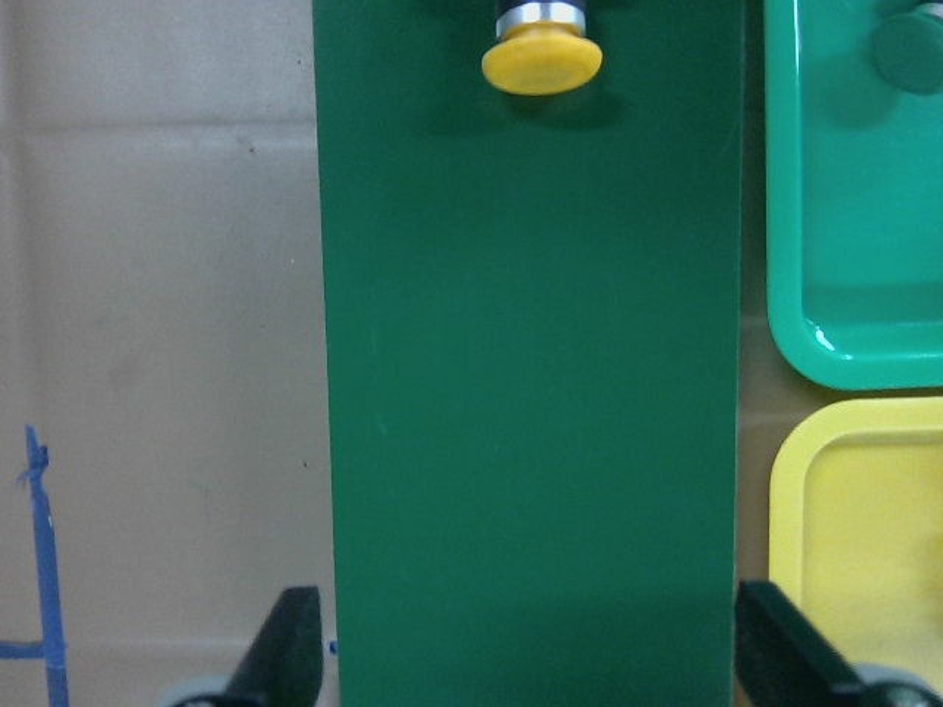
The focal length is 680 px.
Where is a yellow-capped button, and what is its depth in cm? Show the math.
Location: (541, 59)
Edges: (484, 58), (601, 58)
Size in the image = 601 - 484 = 117 px
True size ~ 3.8 cm
Depth = focal length * true size / size in the image = 680 * 3.8 / 117 = 22.1 cm
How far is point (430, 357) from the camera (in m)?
0.246
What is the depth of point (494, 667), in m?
0.257
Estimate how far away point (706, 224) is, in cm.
24.0
